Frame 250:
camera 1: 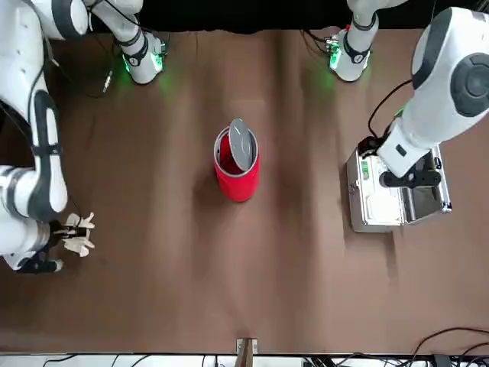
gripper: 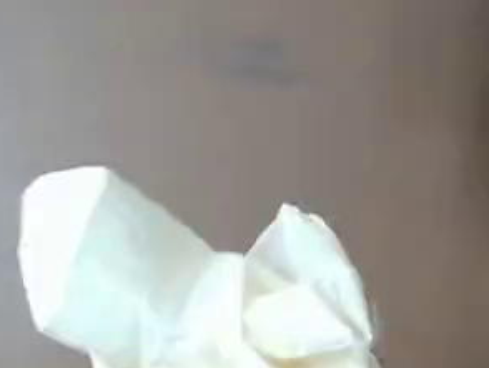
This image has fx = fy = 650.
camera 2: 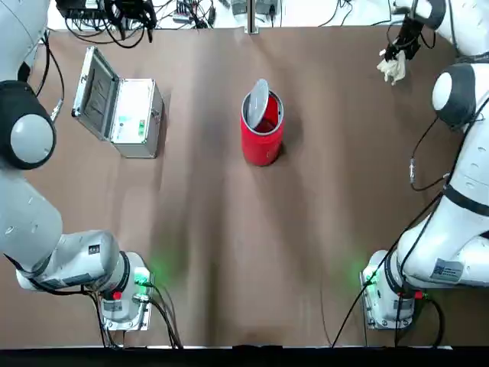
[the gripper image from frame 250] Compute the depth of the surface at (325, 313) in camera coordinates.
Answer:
4.8 inches
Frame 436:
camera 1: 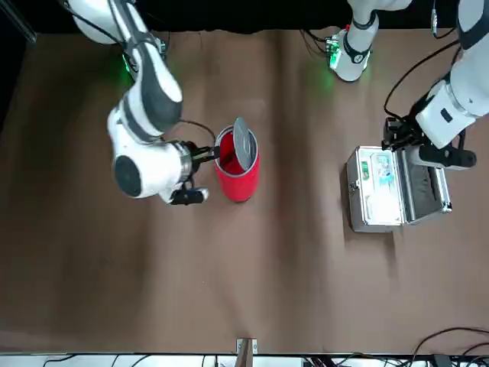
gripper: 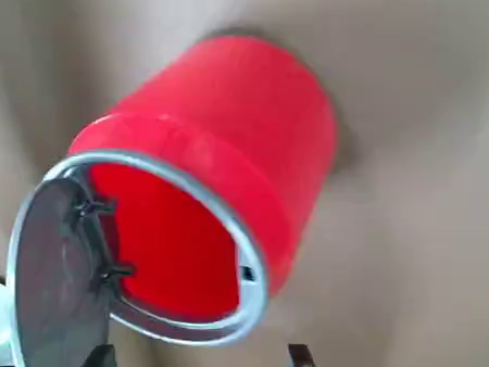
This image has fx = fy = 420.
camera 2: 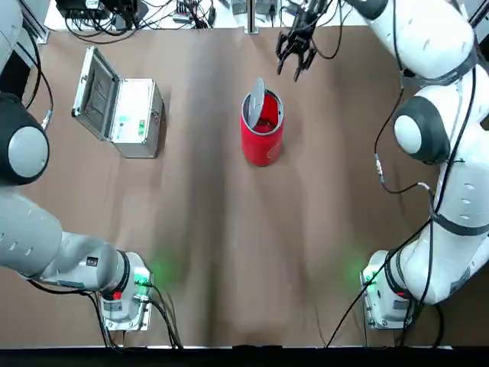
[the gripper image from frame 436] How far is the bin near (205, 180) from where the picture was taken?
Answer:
9.2 inches
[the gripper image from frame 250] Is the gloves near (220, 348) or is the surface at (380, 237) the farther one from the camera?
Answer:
The surface at (380, 237)
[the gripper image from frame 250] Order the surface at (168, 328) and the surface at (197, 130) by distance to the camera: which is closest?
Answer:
The surface at (168, 328)
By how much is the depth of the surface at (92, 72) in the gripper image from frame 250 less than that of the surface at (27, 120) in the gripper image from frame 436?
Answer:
10.3 inches
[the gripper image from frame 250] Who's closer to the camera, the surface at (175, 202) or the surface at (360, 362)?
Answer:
The surface at (360, 362)
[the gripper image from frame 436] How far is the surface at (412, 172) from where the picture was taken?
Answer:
16.0 inches
